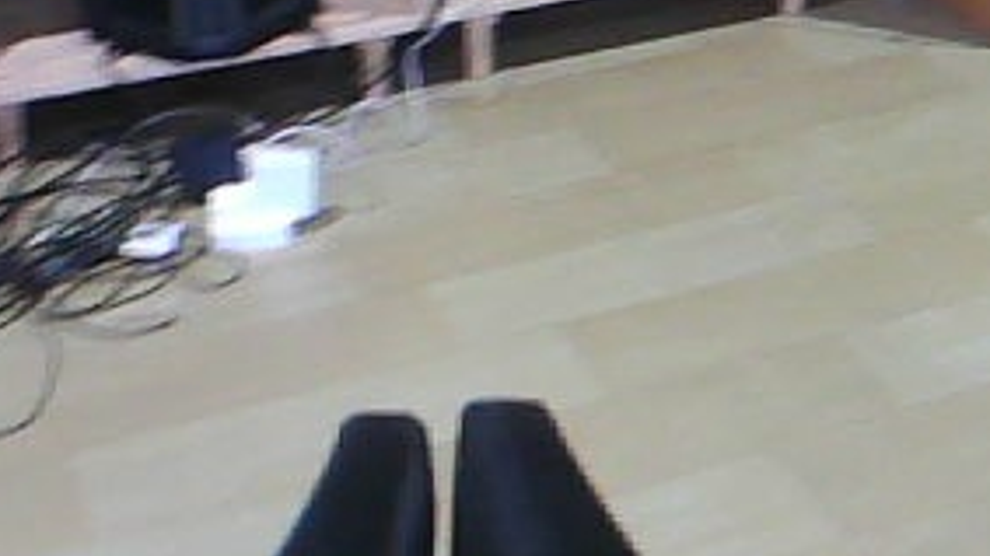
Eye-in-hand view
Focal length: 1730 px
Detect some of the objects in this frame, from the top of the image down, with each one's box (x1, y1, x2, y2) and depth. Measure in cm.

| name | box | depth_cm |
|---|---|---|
| white power adapter | [206, 143, 322, 252] | 186.4 |
| white power adapter | [119, 220, 185, 262] | 184.1 |

